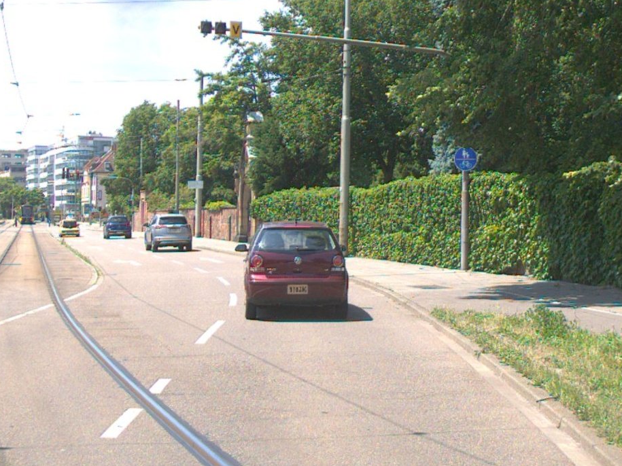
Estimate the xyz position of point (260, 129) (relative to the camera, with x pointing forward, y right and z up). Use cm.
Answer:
(5448, -248, 490)

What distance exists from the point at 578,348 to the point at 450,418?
392cm

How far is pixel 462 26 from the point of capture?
20.7 metres

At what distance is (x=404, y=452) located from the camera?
762 centimetres

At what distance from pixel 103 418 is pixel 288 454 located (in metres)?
2.22

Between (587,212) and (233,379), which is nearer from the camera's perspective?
(233,379)

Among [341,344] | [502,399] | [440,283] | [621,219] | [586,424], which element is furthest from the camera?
[440,283]

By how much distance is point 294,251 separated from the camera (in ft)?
53.7

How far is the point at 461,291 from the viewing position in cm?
2202

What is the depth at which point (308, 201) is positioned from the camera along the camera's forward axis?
44.5 m

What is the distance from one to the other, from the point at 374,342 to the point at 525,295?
7.06 metres

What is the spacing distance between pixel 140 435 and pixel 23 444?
0.87 m

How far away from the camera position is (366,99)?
53922 millimetres

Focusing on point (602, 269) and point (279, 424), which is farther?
point (602, 269)

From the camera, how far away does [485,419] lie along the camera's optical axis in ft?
29.3

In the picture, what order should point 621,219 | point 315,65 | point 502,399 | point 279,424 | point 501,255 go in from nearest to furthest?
1. point 279,424
2. point 502,399
3. point 621,219
4. point 501,255
5. point 315,65

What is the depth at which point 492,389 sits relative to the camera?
10.3m

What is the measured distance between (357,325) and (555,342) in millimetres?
4424

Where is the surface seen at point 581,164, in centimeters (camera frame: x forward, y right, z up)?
(1951, 484, 116)

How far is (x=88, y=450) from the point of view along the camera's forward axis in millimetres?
7676

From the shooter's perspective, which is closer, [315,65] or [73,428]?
[73,428]

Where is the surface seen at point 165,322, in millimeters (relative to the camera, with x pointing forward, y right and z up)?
(17081, -2251, -1322)

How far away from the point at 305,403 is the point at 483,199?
18.6 m
